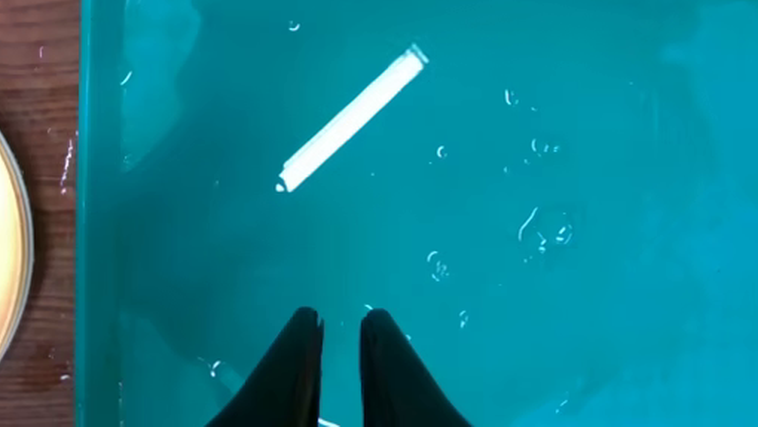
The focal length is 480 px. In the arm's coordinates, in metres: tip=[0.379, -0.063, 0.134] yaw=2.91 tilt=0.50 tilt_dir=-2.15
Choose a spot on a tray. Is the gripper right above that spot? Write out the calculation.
Tray: pixel (448, 122)
Spot straight below the gripper: (289, 234)
Offset right in the image ≈ 0.079 m
Offset up in the image ≈ 0.054 m
Image right, in the arm's axes = (cos(yaw), sin(yaw)) = (cos(2.91), sin(2.91)) = (-0.973, 0.230)
Image up, in the arm's axes = (-sin(yaw), cos(yaw)) = (-0.230, -0.973)
Move = offset right · image right + offset up · image up = 0.079 · (-0.973, 0.230) + 0.054 · (-0.230, -0.973) = (-0.089, -0.034) m
Target = tip + move = (0.379, -0.063) + (-0.089, -0.034) = (0.290, -0.097) m
Distance to move = √((-0.089)² + (-0.034)²) = 0.095 m
Lined up (within 0.02 m)? 0.095 ≥ 0.02, so no
